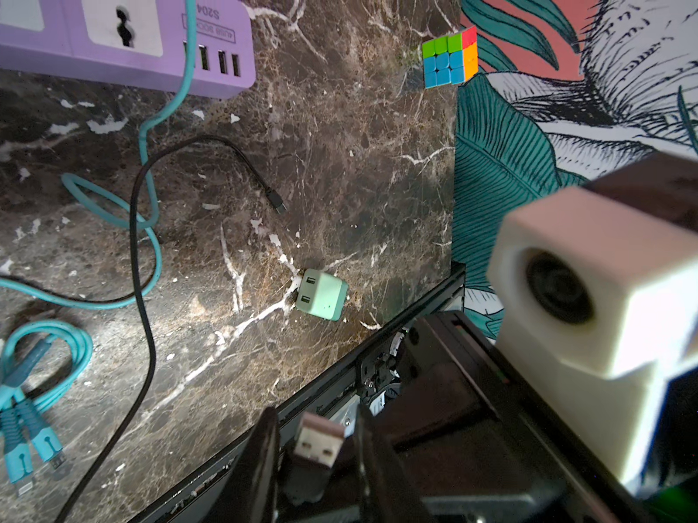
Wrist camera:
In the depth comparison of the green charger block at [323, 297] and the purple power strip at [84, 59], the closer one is the purple power strip.
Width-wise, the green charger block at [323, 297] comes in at 5 cm.
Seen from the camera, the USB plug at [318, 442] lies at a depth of 8 cm.
